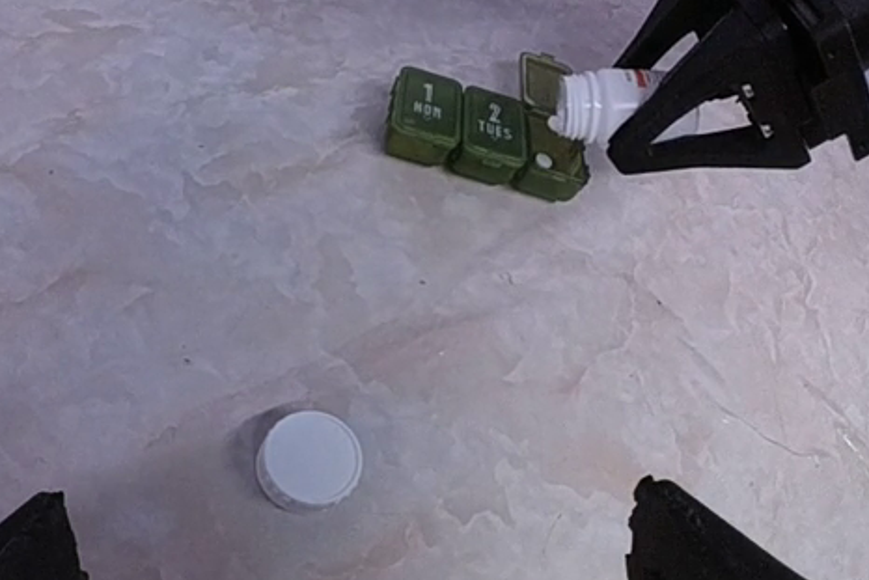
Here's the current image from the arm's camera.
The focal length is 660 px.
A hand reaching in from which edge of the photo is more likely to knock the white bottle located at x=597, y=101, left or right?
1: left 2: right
2
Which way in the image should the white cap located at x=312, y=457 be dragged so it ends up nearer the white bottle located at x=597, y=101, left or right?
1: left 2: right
2
